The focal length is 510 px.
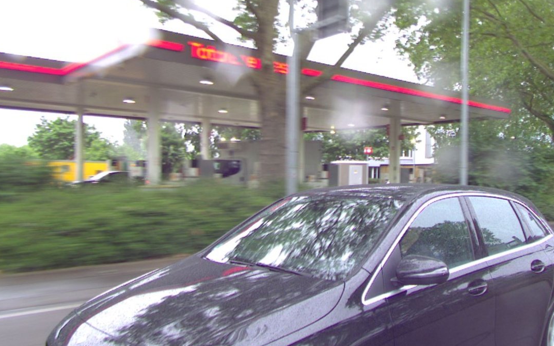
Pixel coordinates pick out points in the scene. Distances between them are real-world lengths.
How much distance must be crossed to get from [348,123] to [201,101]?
12.5m

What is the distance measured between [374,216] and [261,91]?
11.4m

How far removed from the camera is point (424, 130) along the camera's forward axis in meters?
77.8

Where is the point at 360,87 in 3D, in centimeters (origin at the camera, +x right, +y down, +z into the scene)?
(344, -341, 2131)

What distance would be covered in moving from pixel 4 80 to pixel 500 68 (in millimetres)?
33677

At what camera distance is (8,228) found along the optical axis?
24.0 feet

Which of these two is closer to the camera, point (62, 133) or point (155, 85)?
point (155, 85)

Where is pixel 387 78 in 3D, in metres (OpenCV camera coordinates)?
(4.80, -3.93, 22.40)

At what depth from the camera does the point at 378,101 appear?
84.4 ft

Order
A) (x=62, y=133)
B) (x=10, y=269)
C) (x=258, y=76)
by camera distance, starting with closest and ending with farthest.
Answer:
(x=10, y=269), (x=258, y=76), (x=62, y=133)

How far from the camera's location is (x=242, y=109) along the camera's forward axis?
2951cm

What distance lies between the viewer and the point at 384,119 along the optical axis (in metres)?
33.5

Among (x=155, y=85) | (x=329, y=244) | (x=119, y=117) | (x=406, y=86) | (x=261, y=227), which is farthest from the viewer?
(x=119, y=117)

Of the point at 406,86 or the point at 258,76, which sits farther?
the point at 406,86

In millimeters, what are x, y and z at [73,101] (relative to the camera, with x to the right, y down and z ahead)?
(-10539, -3548, 26508)

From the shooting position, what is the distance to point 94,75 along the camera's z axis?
18977 millimetres

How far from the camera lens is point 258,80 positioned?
15340 millimetres

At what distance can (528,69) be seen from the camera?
119ft

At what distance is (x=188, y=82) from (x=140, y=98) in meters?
5.75

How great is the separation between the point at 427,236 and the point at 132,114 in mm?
30644

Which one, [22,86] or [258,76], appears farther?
[22,86]

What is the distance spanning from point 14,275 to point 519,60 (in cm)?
3849

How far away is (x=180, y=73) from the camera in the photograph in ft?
61.9
